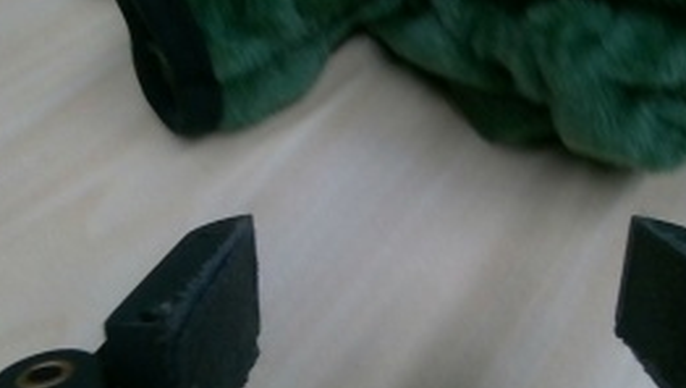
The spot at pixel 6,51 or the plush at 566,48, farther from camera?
spot at pixel 6,51
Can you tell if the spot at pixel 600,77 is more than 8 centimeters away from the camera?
Yes.
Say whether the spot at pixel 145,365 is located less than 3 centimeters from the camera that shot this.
No.
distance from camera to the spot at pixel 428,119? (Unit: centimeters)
17.6
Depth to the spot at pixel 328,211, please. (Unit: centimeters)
15.8
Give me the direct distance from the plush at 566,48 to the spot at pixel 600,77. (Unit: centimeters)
1.1
